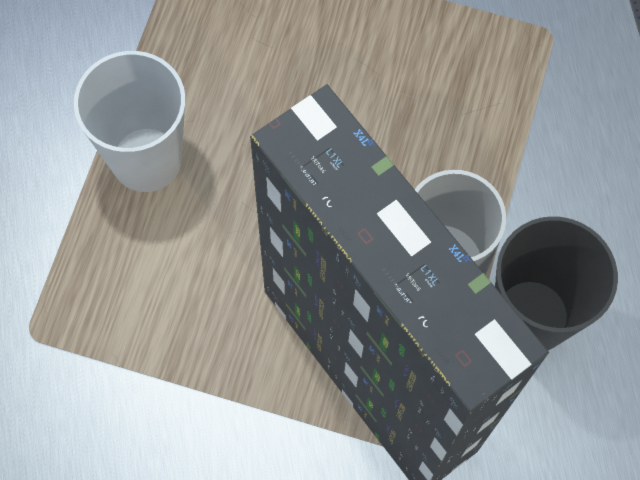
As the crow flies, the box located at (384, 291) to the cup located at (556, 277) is 33 cm.
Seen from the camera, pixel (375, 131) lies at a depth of 105 cm.
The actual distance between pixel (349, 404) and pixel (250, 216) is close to 17 cm.
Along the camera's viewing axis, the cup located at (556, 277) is 99 cm out.
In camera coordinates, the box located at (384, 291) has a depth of 70 cm.
